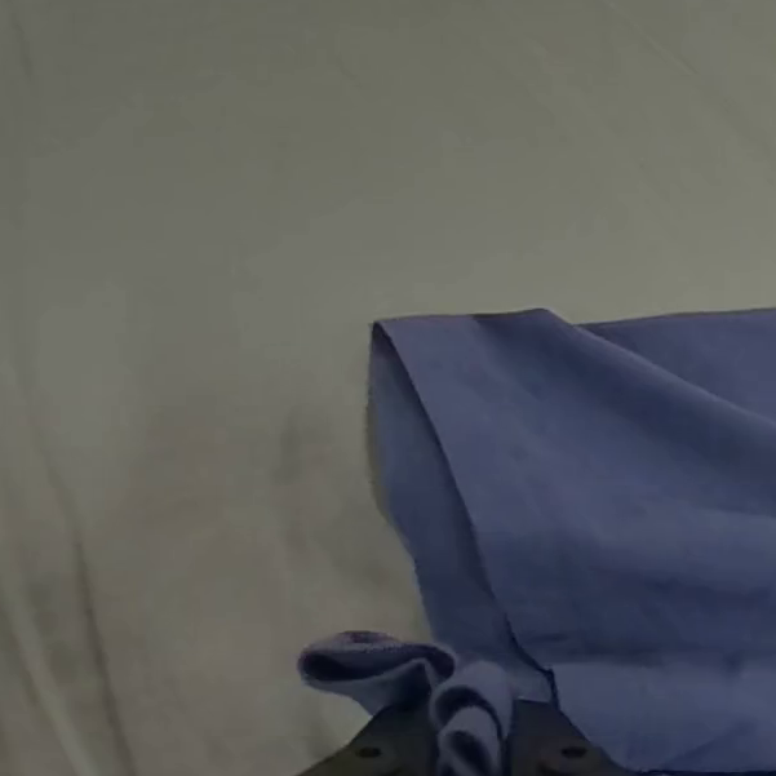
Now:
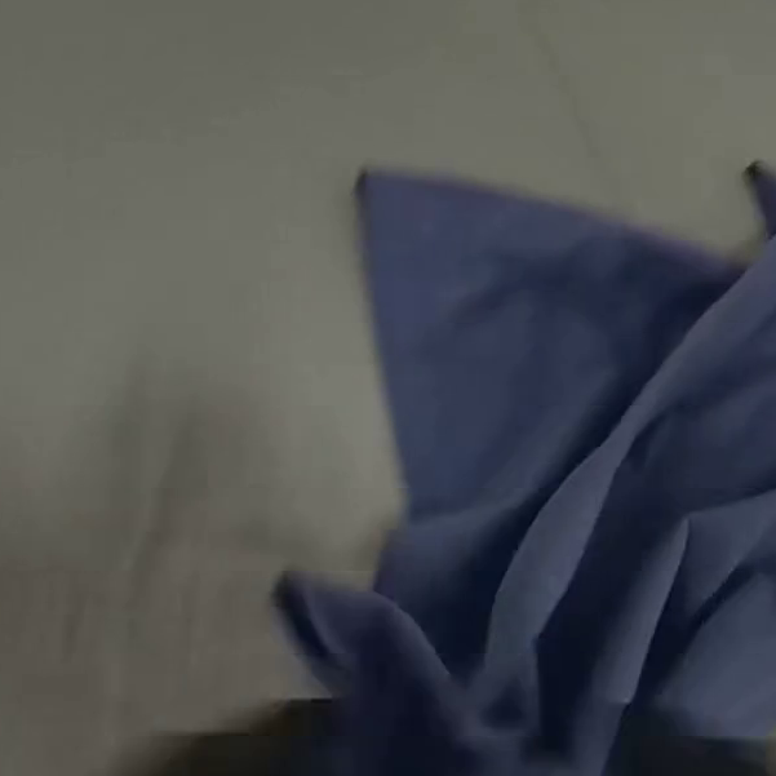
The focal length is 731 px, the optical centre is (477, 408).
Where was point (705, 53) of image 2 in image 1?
[325, 60]
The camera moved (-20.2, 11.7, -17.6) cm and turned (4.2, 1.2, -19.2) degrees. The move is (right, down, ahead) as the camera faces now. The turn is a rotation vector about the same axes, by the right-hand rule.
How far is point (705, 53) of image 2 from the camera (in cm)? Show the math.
Match in image 1: (325, 60)
Lens distortion: too large to triangulate
Depth by eye ≈ 51.1 cm
